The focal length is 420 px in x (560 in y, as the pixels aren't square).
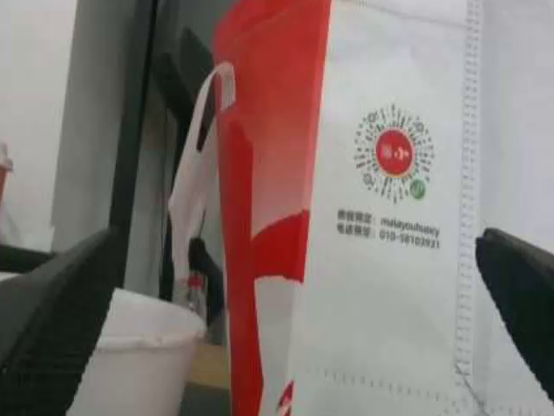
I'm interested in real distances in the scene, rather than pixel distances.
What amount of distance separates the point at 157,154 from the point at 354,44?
42.58 inches

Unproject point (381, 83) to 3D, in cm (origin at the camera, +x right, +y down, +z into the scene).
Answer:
(7.1, -6.3, 29.1)

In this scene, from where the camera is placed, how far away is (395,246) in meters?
0.278

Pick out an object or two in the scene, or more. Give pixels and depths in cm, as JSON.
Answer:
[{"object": "takeout bag", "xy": [401, 215], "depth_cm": 28.1}]

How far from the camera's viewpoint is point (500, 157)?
0.932 feet

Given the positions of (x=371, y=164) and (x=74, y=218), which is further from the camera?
(x=74, y=218)

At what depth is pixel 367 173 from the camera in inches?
11.18

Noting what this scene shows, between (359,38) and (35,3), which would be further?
(35,3)

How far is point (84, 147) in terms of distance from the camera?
96.1 centimetres

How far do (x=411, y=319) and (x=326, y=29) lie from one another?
156 millimetres

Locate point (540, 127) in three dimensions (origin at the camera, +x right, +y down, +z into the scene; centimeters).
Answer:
(17.3, -3.9, 28.3)

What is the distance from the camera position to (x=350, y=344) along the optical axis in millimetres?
268

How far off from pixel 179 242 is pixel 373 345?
0.620ft

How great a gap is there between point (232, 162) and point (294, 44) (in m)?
0.083

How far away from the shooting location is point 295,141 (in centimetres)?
29.5

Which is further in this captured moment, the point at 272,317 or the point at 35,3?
the point at 35,3

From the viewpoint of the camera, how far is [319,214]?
280mm

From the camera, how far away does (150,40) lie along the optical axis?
39.88 inches
